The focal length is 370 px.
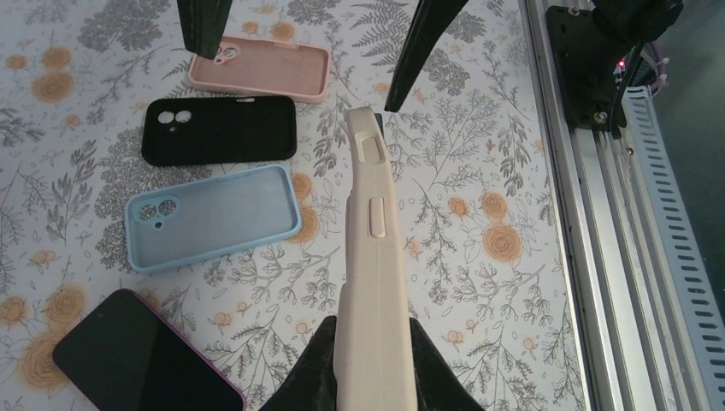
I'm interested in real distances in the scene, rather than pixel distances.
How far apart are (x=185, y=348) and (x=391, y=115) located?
1.003 feet

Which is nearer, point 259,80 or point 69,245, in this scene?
point 69,245

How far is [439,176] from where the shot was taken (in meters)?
0.395

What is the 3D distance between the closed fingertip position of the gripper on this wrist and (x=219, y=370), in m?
0.254

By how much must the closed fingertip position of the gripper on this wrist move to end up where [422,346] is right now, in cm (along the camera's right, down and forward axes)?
(1.0, -0.6, -2.0)

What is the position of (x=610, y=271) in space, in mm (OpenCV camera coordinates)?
(247, 67, 366)

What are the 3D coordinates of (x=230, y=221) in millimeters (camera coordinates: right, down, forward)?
(-127, 16, 350)

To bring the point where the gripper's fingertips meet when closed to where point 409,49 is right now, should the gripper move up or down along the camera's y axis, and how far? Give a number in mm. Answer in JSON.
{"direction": "up", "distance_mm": 93}

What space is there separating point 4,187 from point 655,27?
649 mm

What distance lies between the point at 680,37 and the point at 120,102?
0.732m

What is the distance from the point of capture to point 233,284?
32.8 cm

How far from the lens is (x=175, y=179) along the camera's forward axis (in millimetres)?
363

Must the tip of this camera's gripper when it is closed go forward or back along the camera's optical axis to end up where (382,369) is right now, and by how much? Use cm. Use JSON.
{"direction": "back", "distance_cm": 3.4}

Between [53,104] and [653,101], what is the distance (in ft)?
2.297

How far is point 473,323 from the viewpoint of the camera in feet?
1.101

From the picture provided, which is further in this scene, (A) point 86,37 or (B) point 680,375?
(A) point 86,37

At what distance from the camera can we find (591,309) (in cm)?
35.0

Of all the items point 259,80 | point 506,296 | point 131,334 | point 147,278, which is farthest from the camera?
point 259,80

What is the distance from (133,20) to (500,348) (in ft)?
1.774

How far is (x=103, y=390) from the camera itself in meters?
0.278

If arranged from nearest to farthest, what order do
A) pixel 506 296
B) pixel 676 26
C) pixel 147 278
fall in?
pixel 147 278 < pixel 506 296 < pixel 676 26

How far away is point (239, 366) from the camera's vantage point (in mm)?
302

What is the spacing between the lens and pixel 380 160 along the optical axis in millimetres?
116

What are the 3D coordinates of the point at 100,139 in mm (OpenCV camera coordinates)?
(-267, -66, 372)

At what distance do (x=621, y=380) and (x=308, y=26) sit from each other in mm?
504

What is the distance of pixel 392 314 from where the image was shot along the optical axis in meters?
0.069

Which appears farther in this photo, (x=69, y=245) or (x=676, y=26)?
(x=676, y=26)
